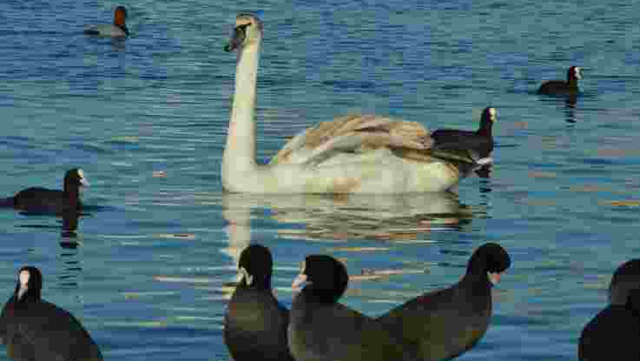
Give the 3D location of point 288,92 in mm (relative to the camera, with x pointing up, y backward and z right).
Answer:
(1613, -33882, -575)

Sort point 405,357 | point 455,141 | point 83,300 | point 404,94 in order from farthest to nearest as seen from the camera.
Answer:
point 404,94, point 455,141, point 83,300, point 405,357

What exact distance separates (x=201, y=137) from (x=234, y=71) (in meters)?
9.75

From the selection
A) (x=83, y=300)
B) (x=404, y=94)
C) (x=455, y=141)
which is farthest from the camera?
(x=404, y=94)

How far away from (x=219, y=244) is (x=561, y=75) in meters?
20.5

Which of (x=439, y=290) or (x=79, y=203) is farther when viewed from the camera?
(x=79, y=203)

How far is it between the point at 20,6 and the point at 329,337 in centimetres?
3840

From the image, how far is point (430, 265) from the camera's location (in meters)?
18.3

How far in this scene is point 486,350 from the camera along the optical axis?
1458 centimetres

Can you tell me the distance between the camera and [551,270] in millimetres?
17935

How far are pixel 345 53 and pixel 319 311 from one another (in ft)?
91.2

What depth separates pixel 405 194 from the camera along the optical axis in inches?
926

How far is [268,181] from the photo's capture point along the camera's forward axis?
75.1 ft

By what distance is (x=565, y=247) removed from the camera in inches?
759

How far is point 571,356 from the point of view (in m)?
14.4

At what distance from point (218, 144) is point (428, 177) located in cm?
492

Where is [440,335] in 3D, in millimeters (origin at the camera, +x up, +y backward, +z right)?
(-1135, -13524, 886)

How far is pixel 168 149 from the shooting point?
2647cm

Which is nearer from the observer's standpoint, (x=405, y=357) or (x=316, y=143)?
(x=405, y=357)

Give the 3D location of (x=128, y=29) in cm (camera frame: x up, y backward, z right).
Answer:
(389, -4736, -491)

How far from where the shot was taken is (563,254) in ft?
61.8

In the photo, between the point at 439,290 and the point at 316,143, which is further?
the point at 316,143

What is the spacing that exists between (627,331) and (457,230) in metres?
7.10
